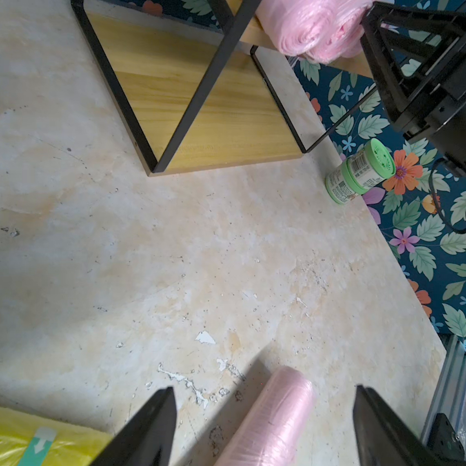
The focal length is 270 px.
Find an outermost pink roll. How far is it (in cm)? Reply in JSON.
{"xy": [257, 456], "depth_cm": 21.9}
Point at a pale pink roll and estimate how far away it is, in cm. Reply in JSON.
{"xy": [295, 21], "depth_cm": 17.7}
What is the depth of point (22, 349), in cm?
19.1
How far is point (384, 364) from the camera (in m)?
0.435
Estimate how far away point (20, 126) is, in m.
0.241
